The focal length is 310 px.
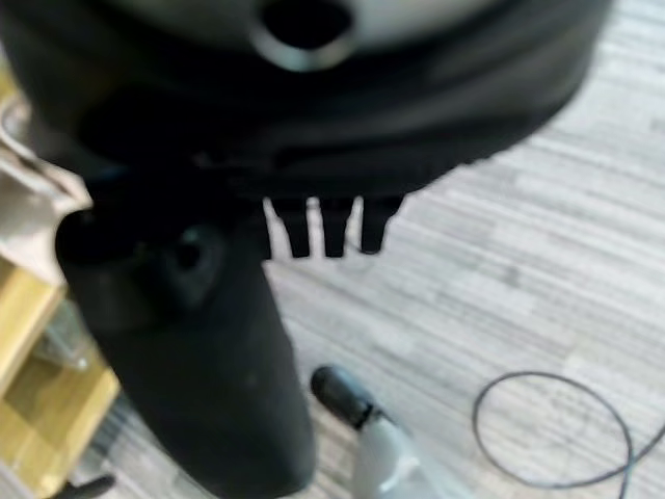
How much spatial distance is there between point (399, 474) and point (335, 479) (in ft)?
0.895

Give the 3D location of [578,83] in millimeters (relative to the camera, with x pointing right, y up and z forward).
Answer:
(52, 37, 66)

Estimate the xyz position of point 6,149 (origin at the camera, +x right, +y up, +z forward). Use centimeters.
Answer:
(-36.3, 12.4, 34.2)

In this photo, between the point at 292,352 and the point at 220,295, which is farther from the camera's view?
the point at 292,352

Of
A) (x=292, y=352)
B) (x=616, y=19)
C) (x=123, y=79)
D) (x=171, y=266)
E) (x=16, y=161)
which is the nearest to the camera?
(x=123, y=79)

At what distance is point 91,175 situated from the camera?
0.070 metres

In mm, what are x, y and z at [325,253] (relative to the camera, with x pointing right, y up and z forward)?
(-3, 3, 148)

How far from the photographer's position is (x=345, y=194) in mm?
76

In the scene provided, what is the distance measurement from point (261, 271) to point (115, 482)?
71.0 centimetres

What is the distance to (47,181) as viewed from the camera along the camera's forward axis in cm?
35.0

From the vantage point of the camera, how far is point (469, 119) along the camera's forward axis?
5.5cm

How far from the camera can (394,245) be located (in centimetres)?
57.5

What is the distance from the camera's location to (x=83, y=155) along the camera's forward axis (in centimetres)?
6.4

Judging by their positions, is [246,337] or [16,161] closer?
[246,337]

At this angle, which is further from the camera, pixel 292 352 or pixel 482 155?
pixel 292 352

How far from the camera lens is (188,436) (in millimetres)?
90

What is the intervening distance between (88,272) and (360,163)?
0.061 m

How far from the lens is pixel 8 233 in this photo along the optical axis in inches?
13.62

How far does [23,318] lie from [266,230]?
415 mm

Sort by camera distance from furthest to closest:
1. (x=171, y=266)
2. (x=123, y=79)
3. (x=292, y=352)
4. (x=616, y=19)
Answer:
(x=616, y=19), (x=292, y=352), (x=171, y=266), (x=123, y=79)

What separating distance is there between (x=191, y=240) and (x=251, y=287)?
0.022 metres

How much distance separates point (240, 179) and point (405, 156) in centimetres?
3.6

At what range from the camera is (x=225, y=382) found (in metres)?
0.085
